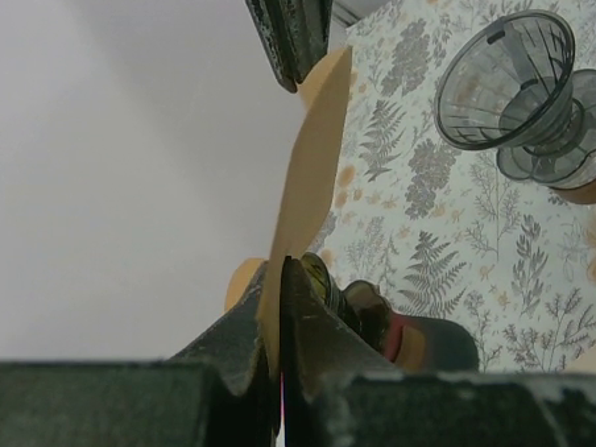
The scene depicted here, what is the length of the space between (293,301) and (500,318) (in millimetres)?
465

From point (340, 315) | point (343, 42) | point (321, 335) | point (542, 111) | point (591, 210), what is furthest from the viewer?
point (343, 42)

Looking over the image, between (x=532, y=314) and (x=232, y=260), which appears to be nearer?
(x=532, y=314)

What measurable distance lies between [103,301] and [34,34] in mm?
388

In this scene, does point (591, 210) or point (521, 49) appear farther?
point (591, 210)

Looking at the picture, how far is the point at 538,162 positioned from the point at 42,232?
0.61m

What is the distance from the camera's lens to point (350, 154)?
854 millimetres

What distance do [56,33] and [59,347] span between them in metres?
0.44

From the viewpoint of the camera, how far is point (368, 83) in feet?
2.93

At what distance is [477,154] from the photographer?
2.055 feet

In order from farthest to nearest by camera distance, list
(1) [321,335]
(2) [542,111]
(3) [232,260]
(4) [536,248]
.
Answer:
(3) [232,260]
(4) [536,248]
(2) [542,111]
(1) [321,335]

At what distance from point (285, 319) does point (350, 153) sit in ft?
2.53

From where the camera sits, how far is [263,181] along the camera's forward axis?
2.971ft

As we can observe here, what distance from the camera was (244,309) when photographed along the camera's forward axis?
10.7 centimetres

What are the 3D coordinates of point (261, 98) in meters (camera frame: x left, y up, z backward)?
(0.066, 0.226, -0.925)

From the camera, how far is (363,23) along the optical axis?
39.30 inches

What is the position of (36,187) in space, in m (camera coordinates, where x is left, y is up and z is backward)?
(0.355, 0.048, -0.688)

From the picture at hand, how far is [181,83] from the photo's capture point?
83.5 cm

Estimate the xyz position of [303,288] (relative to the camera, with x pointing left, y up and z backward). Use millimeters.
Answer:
(-1, -15, -122)

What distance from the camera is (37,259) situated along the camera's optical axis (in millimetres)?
678

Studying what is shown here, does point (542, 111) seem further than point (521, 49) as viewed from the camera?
No

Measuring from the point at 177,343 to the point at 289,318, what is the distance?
2.352 ft

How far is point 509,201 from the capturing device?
566 mm
